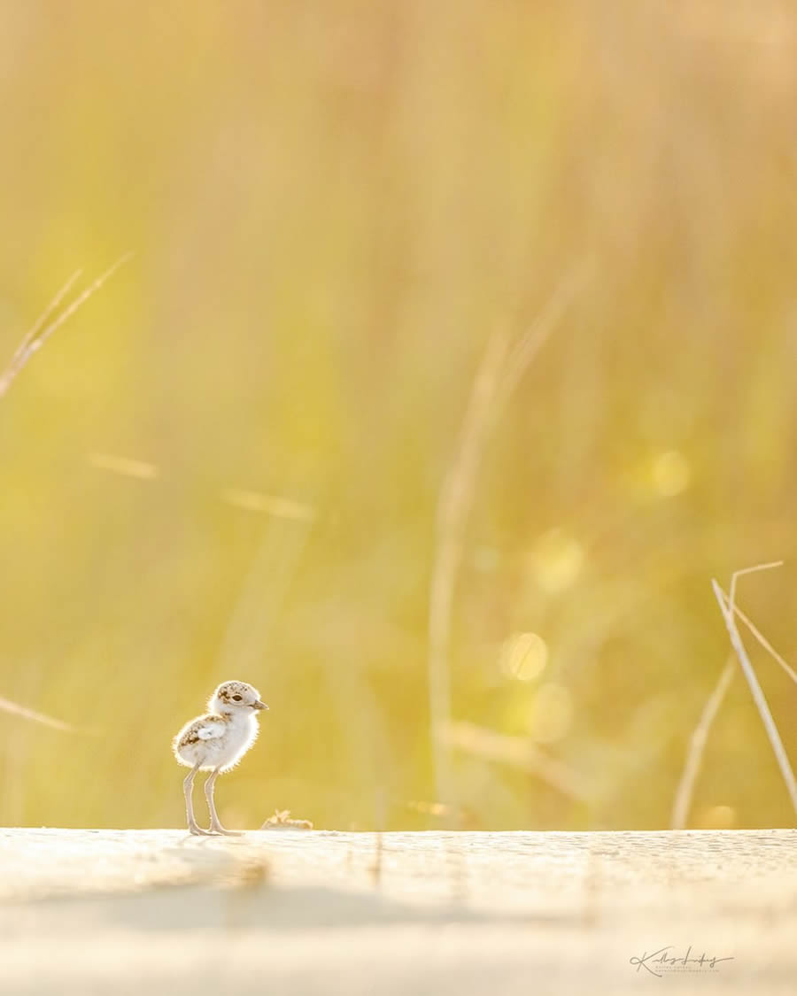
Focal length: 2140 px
(1) What is the depth value of the curved dry stalk @ (700, 749) (feet)? Return JSON.
Solution: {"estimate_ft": 3.6}
(2) What is the depth value of the bird chick (feet)? Return JSON.
Solution: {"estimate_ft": 3.7}
(3) What is the depth value of pixel (398, 496) (feet)? Return JSON.
Solution: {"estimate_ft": 5.4}
(4) What is the depth value of pixel (320, 667) (feet)? Return JSON.
Solution: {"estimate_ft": 5.3}
(5) What is the depth value of pixel (385, 485) (feet)? Return JSON.
Solution: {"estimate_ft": 5.4}
